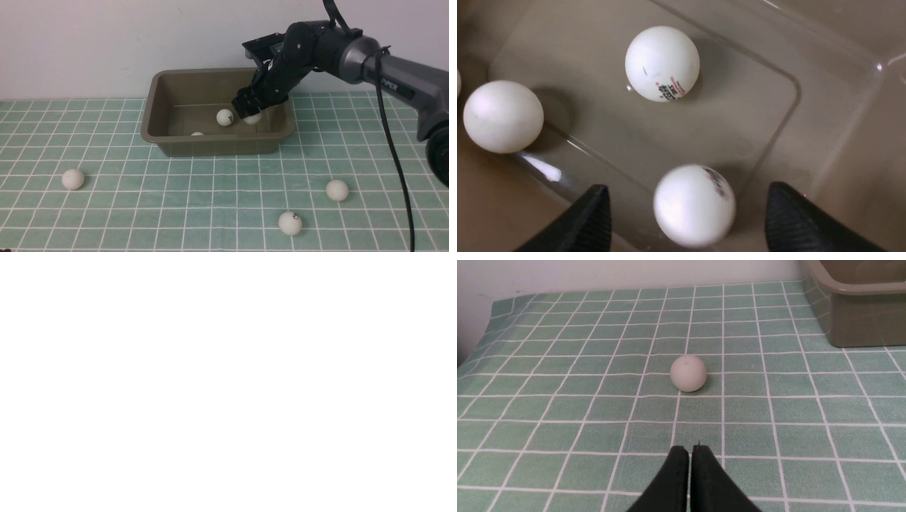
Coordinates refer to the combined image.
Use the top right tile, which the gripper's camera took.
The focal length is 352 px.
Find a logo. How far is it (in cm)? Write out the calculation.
Pixel: (667, 91)
Edges: (660, 92), (680, 85)
Size in the image = sqrt((680 - 660)^2 + (92 - 85)^2) = 21 px
True size: about 1.1 cm
Distance = focal length * true size / size in the image = 352 * 1.1 / 21 = 18.4 cm
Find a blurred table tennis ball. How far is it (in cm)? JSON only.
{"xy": [694, 205], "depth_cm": 15.5}
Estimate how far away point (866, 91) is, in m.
0.191
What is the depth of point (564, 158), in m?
0.205
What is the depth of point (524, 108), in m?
0.183
